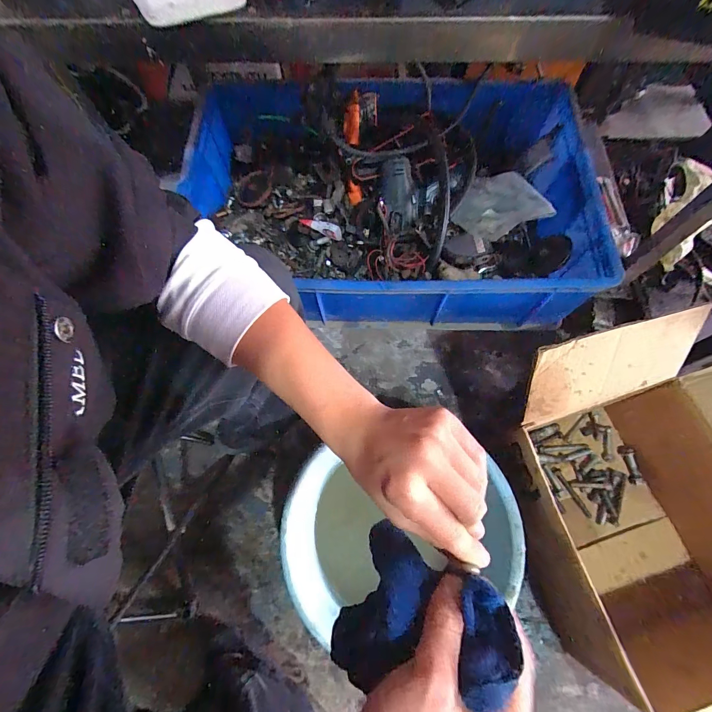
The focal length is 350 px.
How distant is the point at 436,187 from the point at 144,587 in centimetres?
92.2

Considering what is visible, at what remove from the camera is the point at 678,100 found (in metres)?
1.025

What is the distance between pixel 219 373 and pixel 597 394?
1.947 feet

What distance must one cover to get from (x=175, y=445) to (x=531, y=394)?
2.297 feet

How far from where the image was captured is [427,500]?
21.5 cm

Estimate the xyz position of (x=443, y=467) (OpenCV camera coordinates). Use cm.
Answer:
(5.5, 7.0, 22.0)

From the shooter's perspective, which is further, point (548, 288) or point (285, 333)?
point (548, 288)

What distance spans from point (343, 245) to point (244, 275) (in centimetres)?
41.6

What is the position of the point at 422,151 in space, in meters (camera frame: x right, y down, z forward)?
(0.117, -0.360, 0.618)

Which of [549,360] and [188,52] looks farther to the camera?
[549,360]

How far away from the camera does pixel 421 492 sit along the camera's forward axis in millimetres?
216

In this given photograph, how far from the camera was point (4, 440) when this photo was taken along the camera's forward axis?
133 millimetres

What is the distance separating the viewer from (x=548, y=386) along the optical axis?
546 mm

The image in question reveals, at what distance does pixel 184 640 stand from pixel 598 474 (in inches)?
33.93

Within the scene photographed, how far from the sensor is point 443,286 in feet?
1.706

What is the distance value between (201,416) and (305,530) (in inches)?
12.81

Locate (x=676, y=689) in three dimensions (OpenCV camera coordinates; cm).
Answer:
(45.2, 47.0, 49.5)

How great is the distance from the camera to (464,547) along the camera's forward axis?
0.225 m

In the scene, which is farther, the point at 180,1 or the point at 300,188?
the point at 300,188

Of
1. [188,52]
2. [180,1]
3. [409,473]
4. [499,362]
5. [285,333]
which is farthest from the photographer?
[499,362]

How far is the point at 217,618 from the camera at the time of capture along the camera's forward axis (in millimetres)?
668

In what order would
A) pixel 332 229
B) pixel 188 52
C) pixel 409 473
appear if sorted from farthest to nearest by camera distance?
pixel 332 229 > pixel 188 52 > pixel 409 473

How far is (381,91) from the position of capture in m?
0.681
